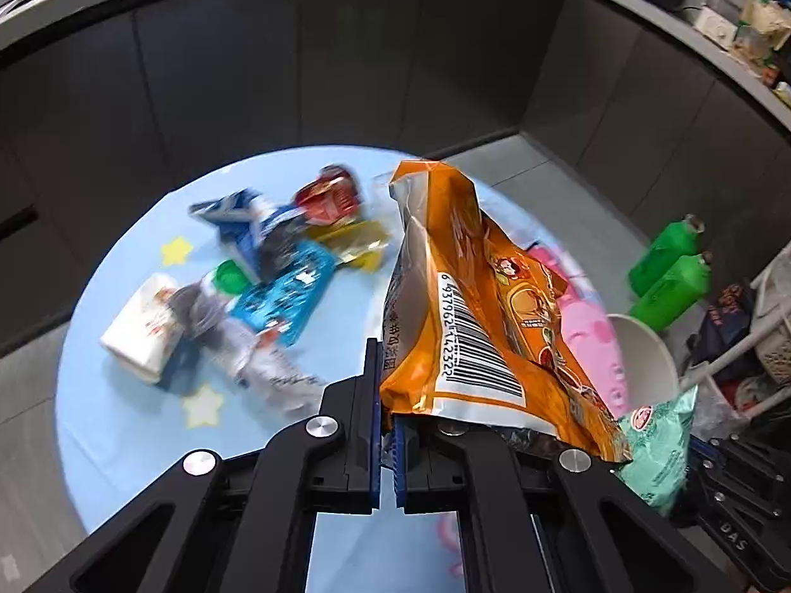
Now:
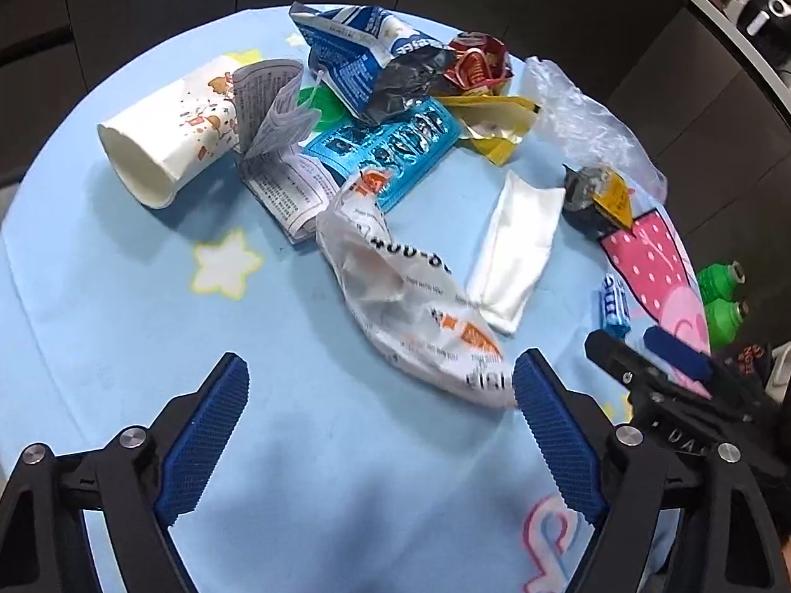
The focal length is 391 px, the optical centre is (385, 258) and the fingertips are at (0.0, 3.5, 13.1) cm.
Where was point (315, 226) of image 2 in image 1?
[245, 373]
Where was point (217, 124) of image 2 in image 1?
[168, 328]
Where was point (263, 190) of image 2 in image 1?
[212, 353]
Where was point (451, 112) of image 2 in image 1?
[326, 245]
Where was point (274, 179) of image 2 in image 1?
[216, 345]
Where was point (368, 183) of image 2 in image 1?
[267, 337]
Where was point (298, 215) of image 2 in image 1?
[234, 367]
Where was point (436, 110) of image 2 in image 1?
[314, 250]
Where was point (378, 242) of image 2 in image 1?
[276, 379]
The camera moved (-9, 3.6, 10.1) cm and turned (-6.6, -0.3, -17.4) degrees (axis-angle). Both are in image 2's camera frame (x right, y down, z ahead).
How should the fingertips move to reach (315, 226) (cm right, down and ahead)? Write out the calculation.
Match in image 1: (245, 373)
Lens distortion: too large to triangulate
Estimated depth ≈ 19.5 cm
Right of the camera = (x - centre x) · depth / focal length = (315 - 385) · 19.5 / 391 = -3.5 cm
Down from the camera = (y - centre y) · depth / focal length = (226 - 258) · 19.5 / 391 = -1.6 cm
From the fingertips = (right, down, depth) - fingertips = (-3.5, -1.6, 19.5) - (0.0, 3.5, 13.1) = (-3.5, -5.1, 6.4) cm
Is that point where the fingertips would close? no
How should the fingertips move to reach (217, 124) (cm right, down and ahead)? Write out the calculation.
Match in image 1: (168, 328)
Lens distortion: too large to triangulate
Estimated depth ≈ 16.8 cm
Right of the camera ≈ -8.1 cm
Down from the camera ≈ -6.4 cm
From the fingertips = (right, down, depth) - fingertips = (-8.1, -6.4, 16.8) - (0.0, 3.5, 13.1) = (-8.1, -9.9, 3.7) cm
Is that point where the fingertips would close? no
